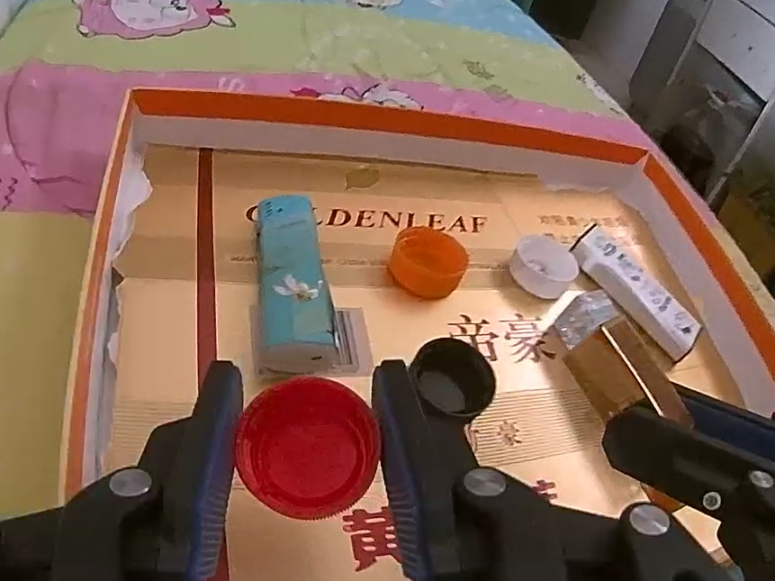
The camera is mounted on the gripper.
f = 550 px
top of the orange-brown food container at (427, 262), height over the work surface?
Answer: Its top is 1.7 cm up.
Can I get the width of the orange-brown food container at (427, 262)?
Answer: Just about 2.9 cm.
